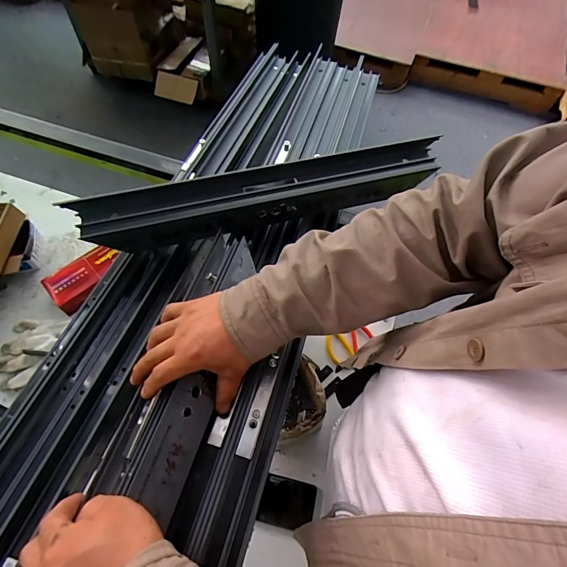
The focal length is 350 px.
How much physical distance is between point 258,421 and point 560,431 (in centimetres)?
30.5

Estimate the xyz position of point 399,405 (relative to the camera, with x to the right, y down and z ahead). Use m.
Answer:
(0.095, 0.099, 0.285)

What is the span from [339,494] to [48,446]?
33.4cm

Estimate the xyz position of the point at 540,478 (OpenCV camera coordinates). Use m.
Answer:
(0.127, 0.097, 0.175)

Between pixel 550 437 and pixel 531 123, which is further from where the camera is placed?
pixel 531 123

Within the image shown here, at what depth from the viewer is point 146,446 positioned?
345mm

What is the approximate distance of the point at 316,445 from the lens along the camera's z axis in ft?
2.270

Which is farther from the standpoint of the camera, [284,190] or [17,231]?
[17,231]

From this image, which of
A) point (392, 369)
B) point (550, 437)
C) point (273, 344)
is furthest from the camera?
point (273, 344)

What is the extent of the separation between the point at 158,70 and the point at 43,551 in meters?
1.970

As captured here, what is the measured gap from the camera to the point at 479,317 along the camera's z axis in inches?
9.06

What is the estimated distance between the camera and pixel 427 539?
20.8 centimetres

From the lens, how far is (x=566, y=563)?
0.145 metres

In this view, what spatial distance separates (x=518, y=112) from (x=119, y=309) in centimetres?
271.2

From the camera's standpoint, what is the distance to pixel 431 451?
238 millimetres

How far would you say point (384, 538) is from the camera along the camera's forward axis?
25.1cm

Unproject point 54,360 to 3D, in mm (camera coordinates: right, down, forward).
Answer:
(-297, 100, 456)

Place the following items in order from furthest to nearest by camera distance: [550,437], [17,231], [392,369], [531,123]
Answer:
[531,123] > [17,231] > [392,369] > [550,437]

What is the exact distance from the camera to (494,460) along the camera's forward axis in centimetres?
20.1

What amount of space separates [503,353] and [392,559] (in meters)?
0.161

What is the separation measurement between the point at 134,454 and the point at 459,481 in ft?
0.957

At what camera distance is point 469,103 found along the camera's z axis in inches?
88.74

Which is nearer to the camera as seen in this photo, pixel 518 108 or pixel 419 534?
pixel 419 534
